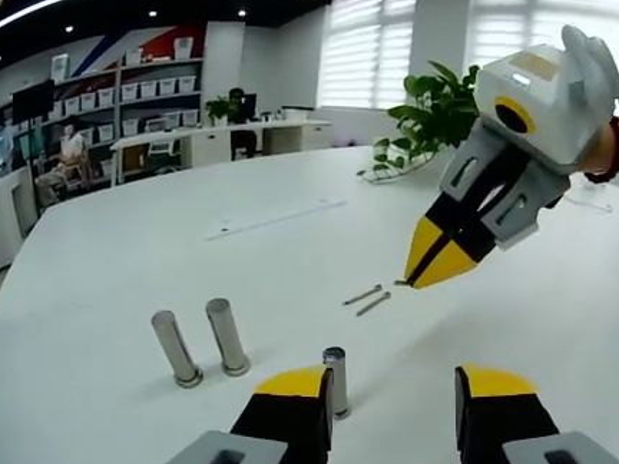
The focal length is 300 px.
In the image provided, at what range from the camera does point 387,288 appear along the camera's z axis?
340 millimetres

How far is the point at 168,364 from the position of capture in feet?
0.79

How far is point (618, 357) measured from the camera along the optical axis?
0.17 meters

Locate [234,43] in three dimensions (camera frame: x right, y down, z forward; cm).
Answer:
(-159.5, -336.2, 470.3)

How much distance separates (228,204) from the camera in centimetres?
63.5

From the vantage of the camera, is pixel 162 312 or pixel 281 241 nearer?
pixel 162 312

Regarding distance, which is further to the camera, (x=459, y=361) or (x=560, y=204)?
(x=560, y=204)

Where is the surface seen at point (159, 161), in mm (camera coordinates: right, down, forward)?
(-2357, -1047, 4184)

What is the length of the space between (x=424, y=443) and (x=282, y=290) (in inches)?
8.94

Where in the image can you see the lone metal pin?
[336, 378]

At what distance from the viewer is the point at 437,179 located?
2.726ft

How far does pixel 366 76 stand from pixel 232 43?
2.94 metres

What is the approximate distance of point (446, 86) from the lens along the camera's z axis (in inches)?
30.01

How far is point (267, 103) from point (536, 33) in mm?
4805

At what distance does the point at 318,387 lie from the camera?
91mm

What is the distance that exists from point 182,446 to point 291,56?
5.61 metres

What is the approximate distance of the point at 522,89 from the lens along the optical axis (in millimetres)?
109

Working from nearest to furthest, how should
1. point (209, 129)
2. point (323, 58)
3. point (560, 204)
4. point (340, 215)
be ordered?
1. point (340, 215)
2. point (560, 204)
3. point (209, 129)
4. point (323, 58)
